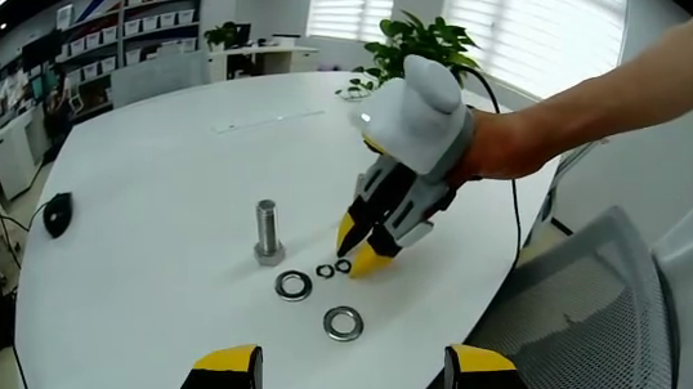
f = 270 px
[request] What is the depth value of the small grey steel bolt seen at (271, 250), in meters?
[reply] About 0.269 m.
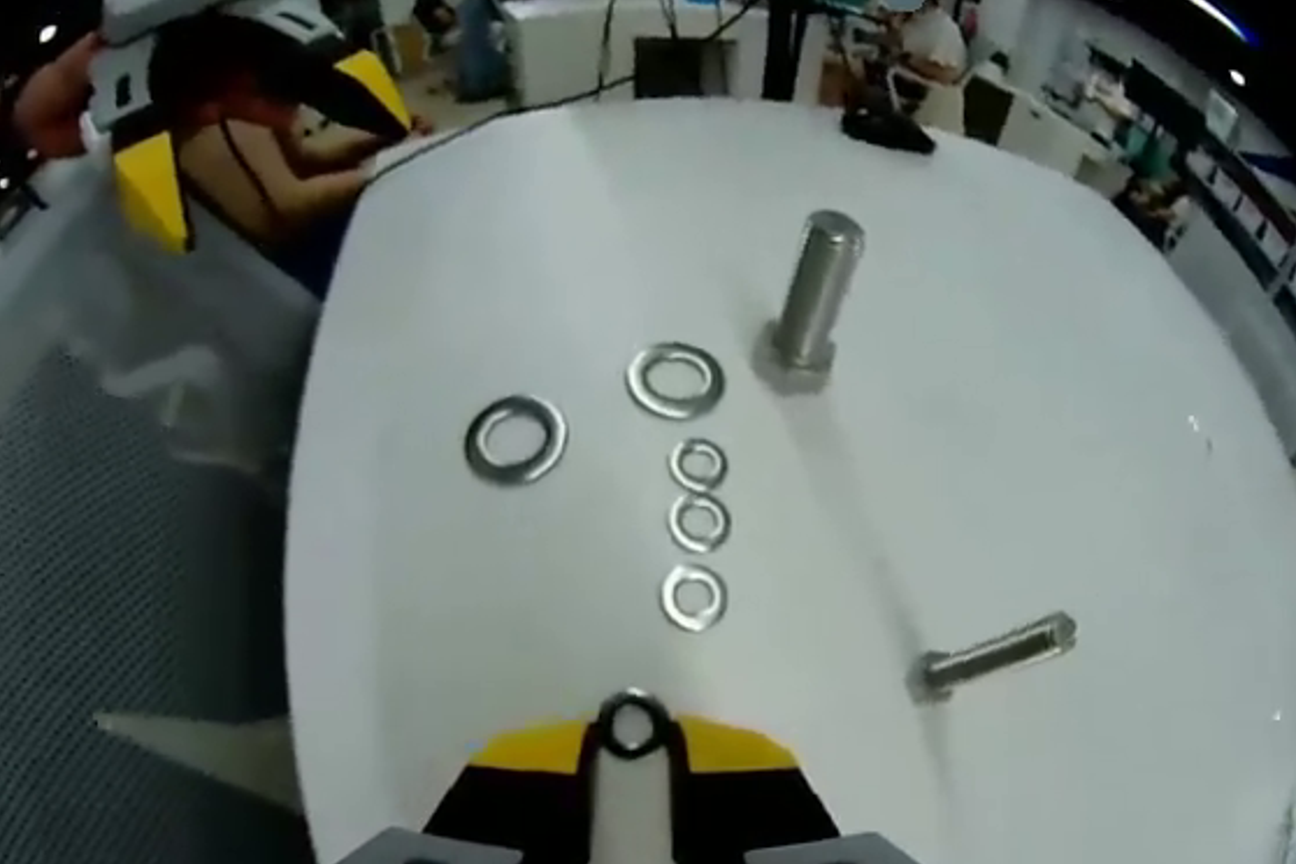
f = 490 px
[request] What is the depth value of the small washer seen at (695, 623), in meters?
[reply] About 0.136 m.
